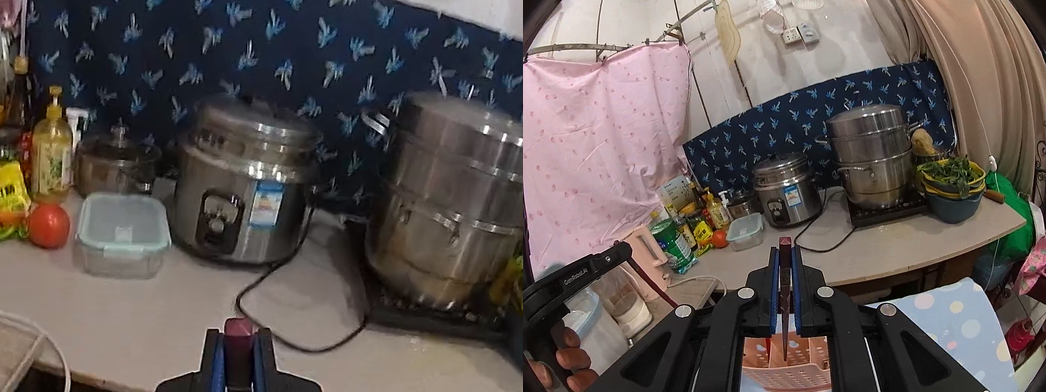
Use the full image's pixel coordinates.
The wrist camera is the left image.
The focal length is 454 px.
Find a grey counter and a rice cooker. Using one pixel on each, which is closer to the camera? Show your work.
Grey counter: at (164, 321), depth ≈ 63.1 cm
Rice cooker: at (245, 195), depth ≈ 72.0 cm
Depths: 63.1 < 72.0
Closer to the camera: grey counter
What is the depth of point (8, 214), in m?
0.73
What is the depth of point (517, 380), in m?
0.62
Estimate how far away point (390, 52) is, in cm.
87.2
